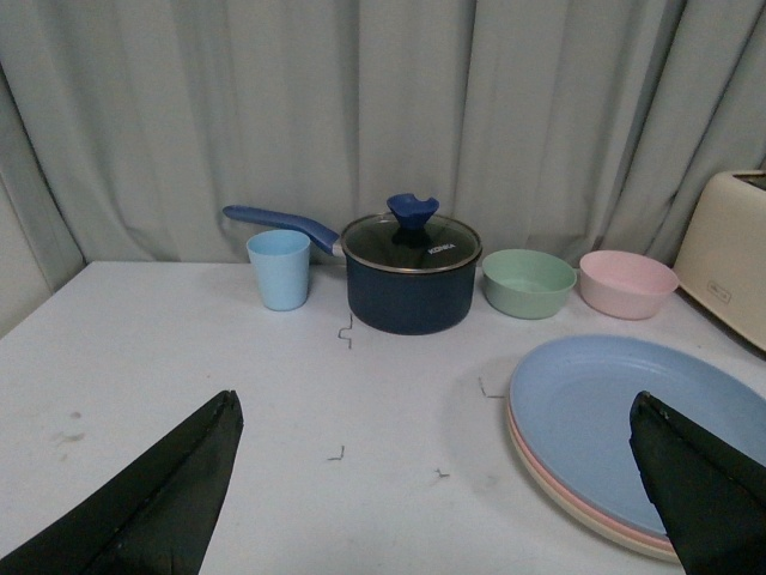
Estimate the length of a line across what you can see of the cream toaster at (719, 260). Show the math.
True size ≈ 18.3 cm
Endpoints: (719, 174), (719, 319)
Size in pixels = 319 - 174 = 145 px
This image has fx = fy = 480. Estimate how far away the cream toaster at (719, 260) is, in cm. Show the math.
Depth = focal length · true size / size in pixels = 480 · 18.3 / 145 = 60.6 cm
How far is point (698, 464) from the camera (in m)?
0.080
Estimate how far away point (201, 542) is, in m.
0.085
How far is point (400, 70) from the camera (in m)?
0.539
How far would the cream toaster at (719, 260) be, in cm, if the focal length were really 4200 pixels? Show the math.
Depth = focal length · true size / size in pixels = 4200 · 18.3 / 145 = 530.1 cm
